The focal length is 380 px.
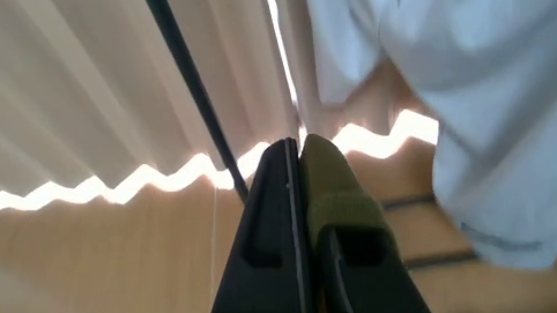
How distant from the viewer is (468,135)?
0.49 meters

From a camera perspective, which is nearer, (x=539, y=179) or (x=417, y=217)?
(x=539, y=179)

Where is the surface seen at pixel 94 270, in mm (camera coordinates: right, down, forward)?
(-515, 320, 1018)

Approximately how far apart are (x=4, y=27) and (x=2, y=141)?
37.4cm

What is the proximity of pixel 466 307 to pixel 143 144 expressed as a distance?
91.3cm

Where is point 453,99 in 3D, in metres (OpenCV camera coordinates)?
(0.218, -0.070, 0.470)

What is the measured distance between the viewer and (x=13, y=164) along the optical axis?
1.09 metres

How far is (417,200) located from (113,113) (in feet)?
2.69

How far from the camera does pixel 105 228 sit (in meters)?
1.10

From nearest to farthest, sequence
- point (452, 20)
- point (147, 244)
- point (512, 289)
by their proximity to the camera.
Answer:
point (452, 20), point (512, 289), point (147, 244)

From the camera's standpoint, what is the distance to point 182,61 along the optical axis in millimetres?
490

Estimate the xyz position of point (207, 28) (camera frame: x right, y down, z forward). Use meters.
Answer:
(-0.152, -0.274, 0.804)

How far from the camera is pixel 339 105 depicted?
977 mm

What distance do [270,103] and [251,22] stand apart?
0.762 ft

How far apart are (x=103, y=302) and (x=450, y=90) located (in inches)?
37.71

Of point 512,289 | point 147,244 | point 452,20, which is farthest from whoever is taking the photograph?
point 147,244

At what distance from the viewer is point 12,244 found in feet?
3.68

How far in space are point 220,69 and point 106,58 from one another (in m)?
0.26

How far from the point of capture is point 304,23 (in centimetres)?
79.3

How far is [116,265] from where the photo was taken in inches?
40.11

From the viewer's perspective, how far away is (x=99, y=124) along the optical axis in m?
1.01

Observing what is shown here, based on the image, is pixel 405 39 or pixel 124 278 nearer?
pixel 405 39

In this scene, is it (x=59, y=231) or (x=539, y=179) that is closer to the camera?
(x=539, y=179)
